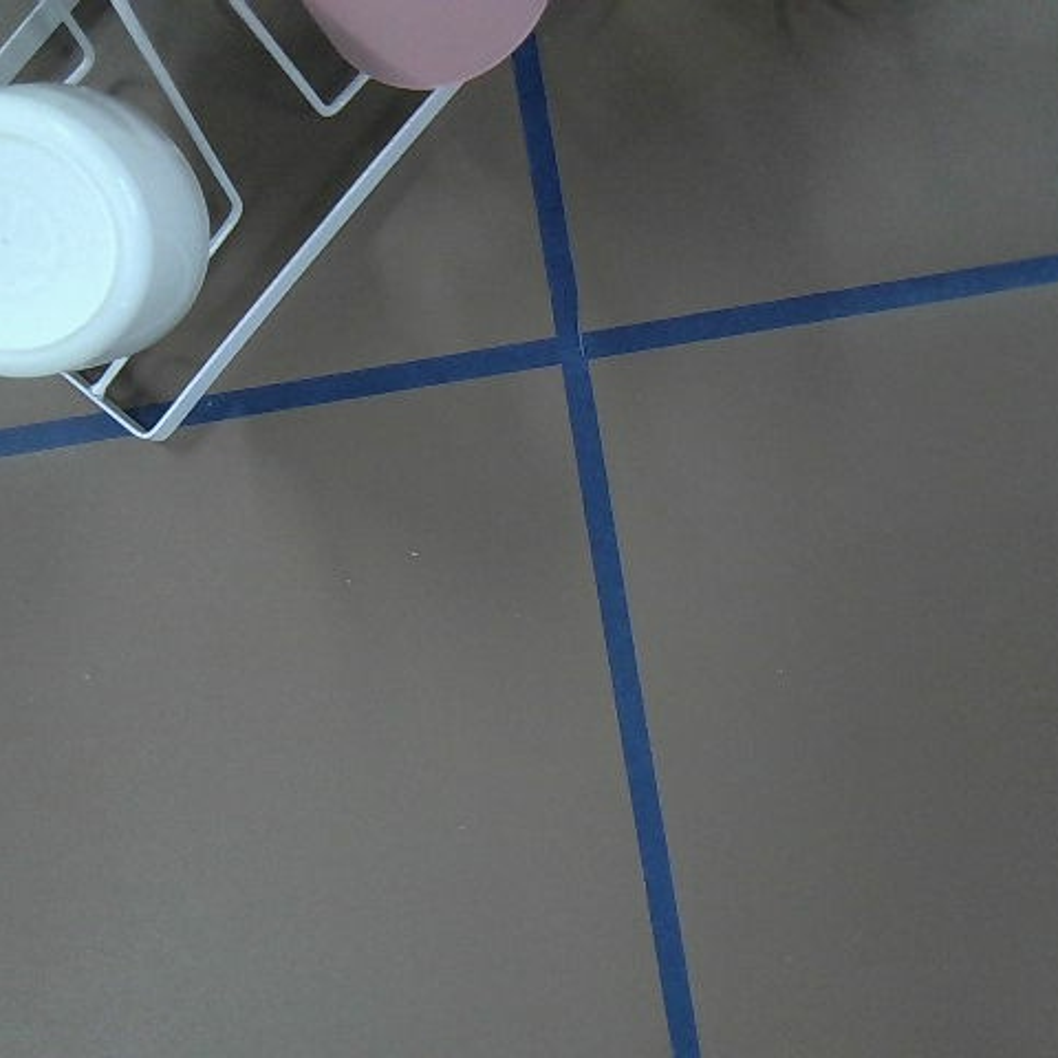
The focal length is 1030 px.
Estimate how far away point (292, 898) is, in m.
0.37
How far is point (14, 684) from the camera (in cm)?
37.5
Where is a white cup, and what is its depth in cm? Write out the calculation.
Pixel: (34, 219)
Edge pixels: (9, 86), (57, 371)
Apparent span = √((57 − 9)² + (371 − 86)²) = 289 px
Actual span ≈ 5.8 cm
Depth = focal length × actual span / apparent span = 1030 × 5.8 / 289 = 20.7 cm
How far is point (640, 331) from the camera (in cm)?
36.6
